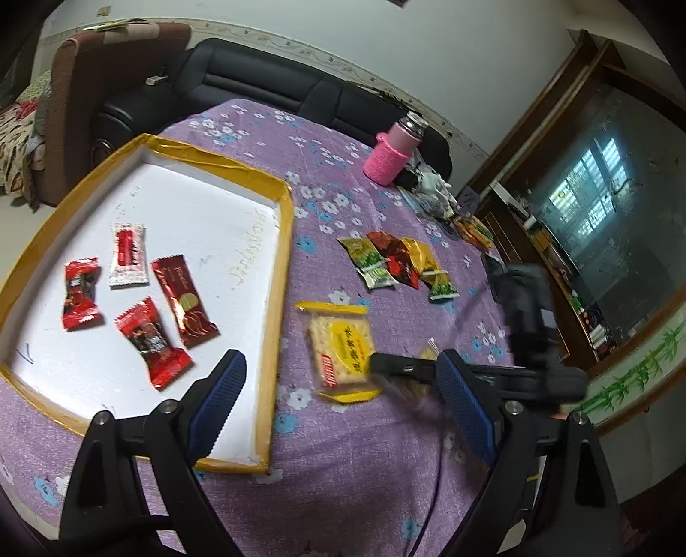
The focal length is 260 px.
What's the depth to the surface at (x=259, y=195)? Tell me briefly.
Estimated at 12.4 in.

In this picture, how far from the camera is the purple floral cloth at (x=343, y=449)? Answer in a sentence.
The purple floral cloth at (x=343, y=449) sits about 7.2 in away.

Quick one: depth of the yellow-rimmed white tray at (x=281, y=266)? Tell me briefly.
Approximately 9.1 in.

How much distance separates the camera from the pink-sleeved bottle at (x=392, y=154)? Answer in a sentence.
It's about 19.8 in away.

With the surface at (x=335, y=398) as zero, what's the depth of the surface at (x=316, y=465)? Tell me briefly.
Something like -1.9 in.

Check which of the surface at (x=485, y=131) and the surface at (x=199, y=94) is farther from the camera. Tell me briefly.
The surface at (x=485, y=131).

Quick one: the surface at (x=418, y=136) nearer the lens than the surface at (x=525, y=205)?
Yes.

